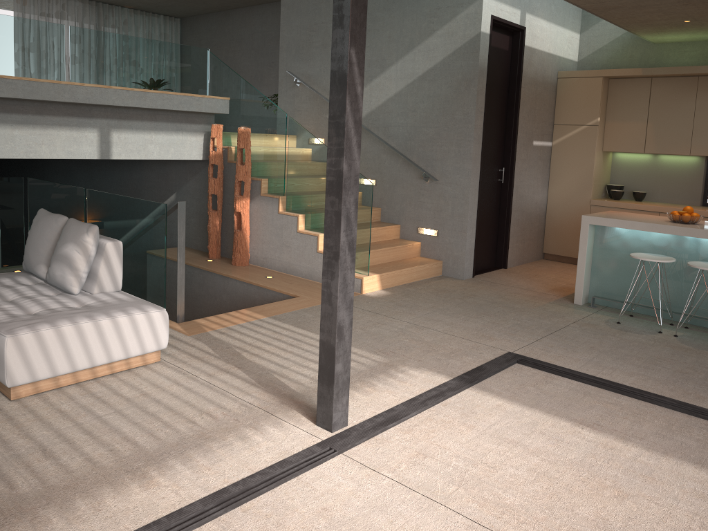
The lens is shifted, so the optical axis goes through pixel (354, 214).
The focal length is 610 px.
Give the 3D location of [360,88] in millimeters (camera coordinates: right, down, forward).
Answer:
(33, -634, 3074)

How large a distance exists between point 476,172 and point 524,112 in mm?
1286

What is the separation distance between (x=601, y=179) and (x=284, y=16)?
16.2ft

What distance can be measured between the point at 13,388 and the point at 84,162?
740 cm

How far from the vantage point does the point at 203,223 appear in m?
7.92

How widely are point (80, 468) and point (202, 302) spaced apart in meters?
4.34

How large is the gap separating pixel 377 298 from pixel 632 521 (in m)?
3.57

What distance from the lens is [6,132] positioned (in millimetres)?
5879

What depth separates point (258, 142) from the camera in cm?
722

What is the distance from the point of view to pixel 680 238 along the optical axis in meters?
5.61

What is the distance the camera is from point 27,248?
15.4 feet

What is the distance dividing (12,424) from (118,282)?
1376 millimetres

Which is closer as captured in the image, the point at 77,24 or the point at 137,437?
the point at 137,437

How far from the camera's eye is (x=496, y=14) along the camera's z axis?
22.5 feet

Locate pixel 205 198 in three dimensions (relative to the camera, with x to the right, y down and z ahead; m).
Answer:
(-1.91, -0.20, 7.86)

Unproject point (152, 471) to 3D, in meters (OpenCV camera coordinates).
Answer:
(-0.92, 1.17, 2.78)

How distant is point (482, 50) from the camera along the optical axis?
6.72 m

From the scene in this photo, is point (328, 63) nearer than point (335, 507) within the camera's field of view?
No

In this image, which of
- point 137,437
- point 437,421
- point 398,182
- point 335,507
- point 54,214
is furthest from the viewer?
point 398,182

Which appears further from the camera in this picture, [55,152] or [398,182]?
[398,182]

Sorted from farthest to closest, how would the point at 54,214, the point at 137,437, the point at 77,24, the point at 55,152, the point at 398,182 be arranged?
1. the point at 77,24
2. the point at 398,182
3. the point at 55,152
4. the point at 54,214
5. the point at 137,437

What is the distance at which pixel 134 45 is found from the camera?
6.65 m

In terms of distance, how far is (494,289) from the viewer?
6.61 m
